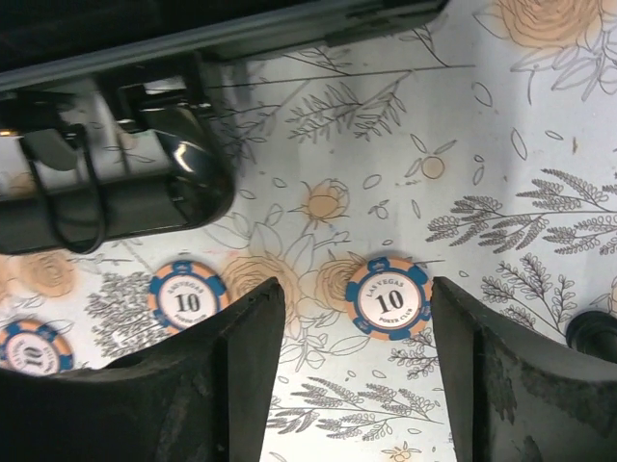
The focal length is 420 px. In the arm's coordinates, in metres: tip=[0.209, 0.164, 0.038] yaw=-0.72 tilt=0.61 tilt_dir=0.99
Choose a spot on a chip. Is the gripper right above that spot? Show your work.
Chip: pixel (388, 293)
Where the gripper would land: (366, 256)
Offset right in the picture ≈ 0.010 m
Offset up in the picture ≈ -0.016 m
Picture right, in the arm's axes = (cos(yaw), sin(yaw)) = (cos(-0.72), sin(-0.72)) = (0.752, -0.659)
Picture up, in the arm's axes = (-sin(yaw), cos(yaw)) = (0.659, 0.752)
Move = offset right * picture right + offset up * picture up = 0.010 * (0.752, -0.659) + (-0.016) * (0.659, 0.752) = (-0.003, -0.019) m
New position = tip + move = (0.209, 0.164) + (-0.003, -0.019) = (0.206, 0.145) m
Distance to move = sqrt((-0.003)^2 + (-0.019)^2) = 0.019 m
Lined up (within 0.02 m)? 0.019 < 0.02, so yes
